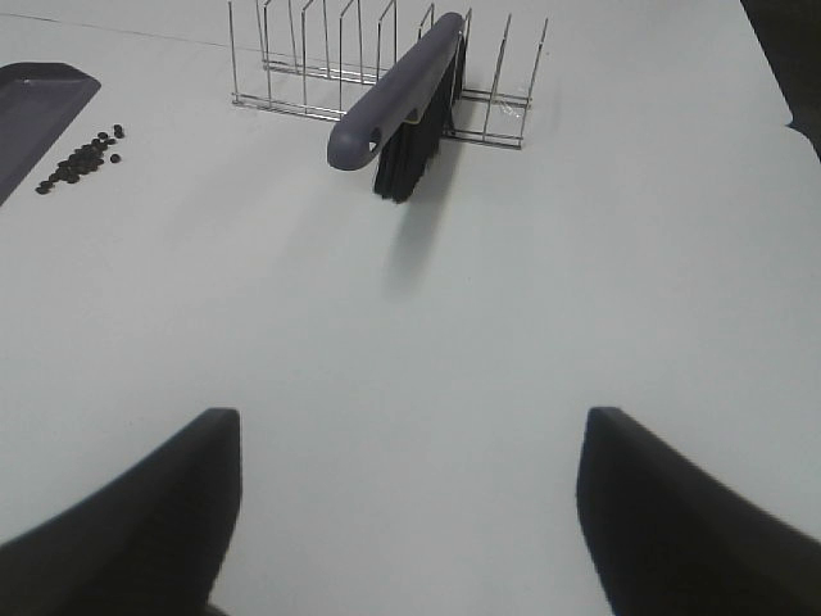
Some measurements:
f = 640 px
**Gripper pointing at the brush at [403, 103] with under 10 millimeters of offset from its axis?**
No

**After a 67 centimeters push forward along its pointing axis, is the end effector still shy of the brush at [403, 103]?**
No

